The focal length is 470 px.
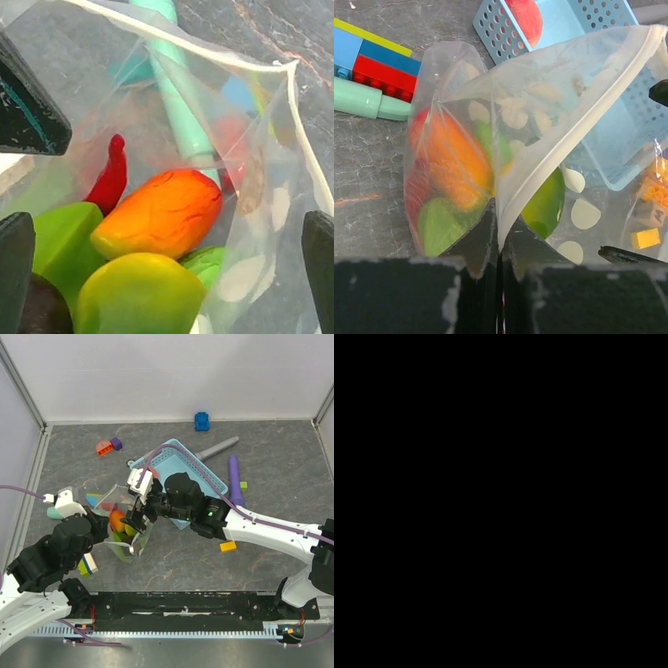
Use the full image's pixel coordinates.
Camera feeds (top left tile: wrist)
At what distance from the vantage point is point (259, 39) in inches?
19.67

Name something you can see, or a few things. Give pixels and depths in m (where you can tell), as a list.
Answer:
- red chili (109, 177)
- green fruit (138, 319): 0.234 m

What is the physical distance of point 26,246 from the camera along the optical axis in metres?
0.140

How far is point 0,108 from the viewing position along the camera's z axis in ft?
0.539

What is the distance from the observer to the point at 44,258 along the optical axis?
0.266m

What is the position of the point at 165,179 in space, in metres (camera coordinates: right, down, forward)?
(-0.001, 0.008, 0.302)

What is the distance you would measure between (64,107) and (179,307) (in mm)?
259

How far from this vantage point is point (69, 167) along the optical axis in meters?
0.417

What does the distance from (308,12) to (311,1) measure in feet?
0.057

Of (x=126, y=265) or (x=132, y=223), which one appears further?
(x=132, y=223)

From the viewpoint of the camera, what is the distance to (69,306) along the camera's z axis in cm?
26.2

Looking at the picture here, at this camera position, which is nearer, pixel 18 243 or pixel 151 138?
pixel 18 243

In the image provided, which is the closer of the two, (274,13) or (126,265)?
(126,265)

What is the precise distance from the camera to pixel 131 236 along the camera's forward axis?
272 mm

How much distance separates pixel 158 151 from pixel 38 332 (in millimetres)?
234

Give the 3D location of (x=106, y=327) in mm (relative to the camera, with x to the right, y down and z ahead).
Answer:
(-30, 79, 230)

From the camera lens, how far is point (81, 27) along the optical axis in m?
0.482

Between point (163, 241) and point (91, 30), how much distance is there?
0.930 feet
